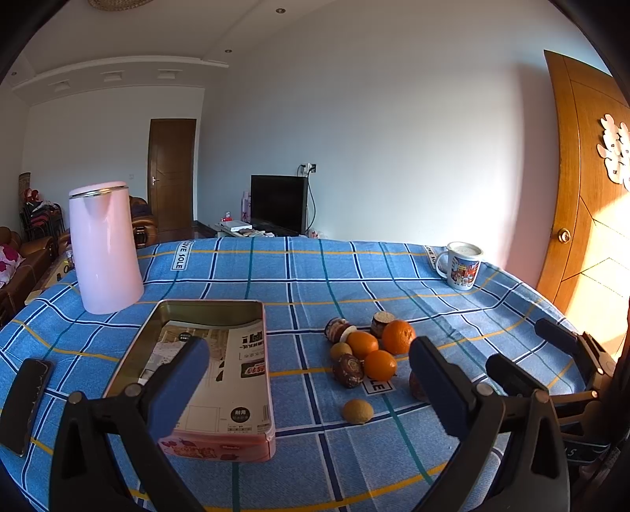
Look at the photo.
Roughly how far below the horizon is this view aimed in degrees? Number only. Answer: 19
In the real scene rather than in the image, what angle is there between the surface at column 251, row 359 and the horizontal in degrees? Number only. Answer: 9
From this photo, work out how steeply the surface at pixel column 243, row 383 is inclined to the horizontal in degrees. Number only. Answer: 4
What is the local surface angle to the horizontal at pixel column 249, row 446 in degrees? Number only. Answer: 85
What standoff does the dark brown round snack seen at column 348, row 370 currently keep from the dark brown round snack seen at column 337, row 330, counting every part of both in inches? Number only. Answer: 1.6
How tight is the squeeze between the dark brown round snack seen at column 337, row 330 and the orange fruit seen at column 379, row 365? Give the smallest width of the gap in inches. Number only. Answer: 1.8
